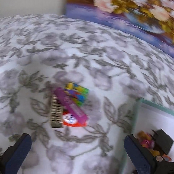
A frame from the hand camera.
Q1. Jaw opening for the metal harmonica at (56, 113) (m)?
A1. 0.022 m

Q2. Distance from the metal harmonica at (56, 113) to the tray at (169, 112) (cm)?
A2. 25.6 cm

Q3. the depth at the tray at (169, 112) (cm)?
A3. 19.8 cm

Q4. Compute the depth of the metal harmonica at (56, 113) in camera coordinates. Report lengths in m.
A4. 0.180 m

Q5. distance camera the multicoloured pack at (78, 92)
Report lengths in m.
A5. 0.201 m

